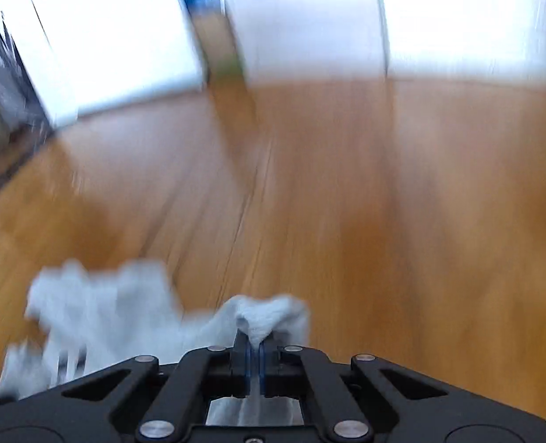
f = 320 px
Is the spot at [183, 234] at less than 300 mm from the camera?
no

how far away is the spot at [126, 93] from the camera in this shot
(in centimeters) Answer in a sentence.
The depth of the spot at [126, 93] is 122.7 cm.

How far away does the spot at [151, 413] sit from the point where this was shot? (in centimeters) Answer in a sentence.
The depth of the spot at [151, 413] is 5.6 cm.

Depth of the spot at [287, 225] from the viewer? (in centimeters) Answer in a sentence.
In camera coordinates, the spot at [287, 225] has a depth of 36.9 cm.

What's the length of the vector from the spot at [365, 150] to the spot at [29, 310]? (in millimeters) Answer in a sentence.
In the real scene, the spot at [365, 150] and the spot at [29, 310] are separated by 518 mm, point to point.

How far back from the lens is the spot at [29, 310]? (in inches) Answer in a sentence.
The z-distance from the camera to the spot at [29, 310] is 13.3 in.

